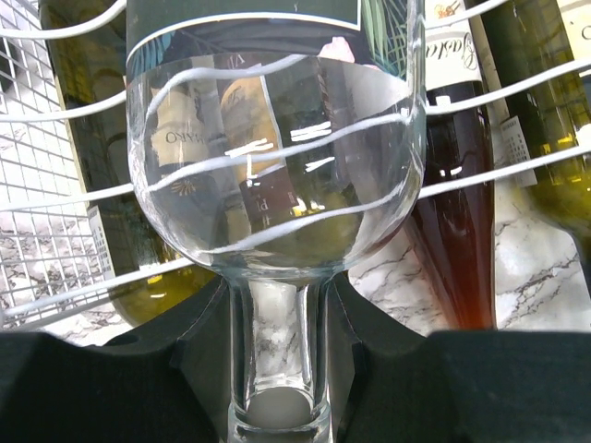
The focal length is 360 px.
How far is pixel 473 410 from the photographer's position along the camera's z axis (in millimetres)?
30

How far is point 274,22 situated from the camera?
7.4 centimetres

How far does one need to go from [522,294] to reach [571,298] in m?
0.038

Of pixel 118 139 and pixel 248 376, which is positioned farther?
pixel 118 139

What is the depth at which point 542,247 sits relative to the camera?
27.7 centimetres

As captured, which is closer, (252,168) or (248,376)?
(252,168)

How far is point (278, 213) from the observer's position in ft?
0.285

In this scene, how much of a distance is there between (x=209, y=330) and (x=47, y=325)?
250mm

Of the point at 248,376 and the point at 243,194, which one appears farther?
the point at 248,376

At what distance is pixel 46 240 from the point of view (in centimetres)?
27.2

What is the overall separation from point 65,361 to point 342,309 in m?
0.067

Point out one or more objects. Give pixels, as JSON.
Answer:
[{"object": "clear glass wine bottle", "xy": [278, 176]}]

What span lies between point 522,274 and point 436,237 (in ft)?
0.342

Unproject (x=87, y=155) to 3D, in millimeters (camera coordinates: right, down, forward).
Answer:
(-117, -39, 198)

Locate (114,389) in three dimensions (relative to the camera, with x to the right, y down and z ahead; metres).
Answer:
(-0.025, 0.023, 0.049)

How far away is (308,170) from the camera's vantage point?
0.084 m

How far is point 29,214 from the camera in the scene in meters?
0.273

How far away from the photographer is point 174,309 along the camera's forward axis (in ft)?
0.313
